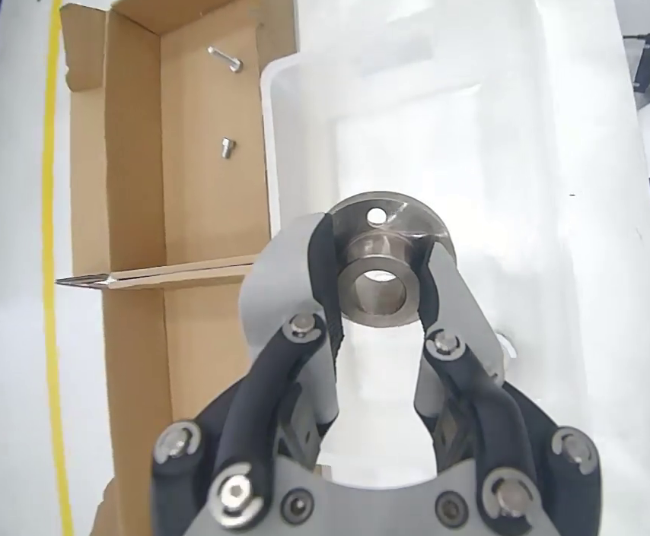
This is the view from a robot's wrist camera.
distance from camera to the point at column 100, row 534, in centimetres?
48.5 cm

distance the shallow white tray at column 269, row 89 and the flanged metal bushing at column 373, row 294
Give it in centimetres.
20.9 cm

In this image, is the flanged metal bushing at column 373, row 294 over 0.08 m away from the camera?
Yes

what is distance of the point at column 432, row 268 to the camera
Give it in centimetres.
10.8 cm

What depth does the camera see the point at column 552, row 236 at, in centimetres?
26.5 cm

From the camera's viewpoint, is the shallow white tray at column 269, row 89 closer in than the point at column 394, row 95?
Yes

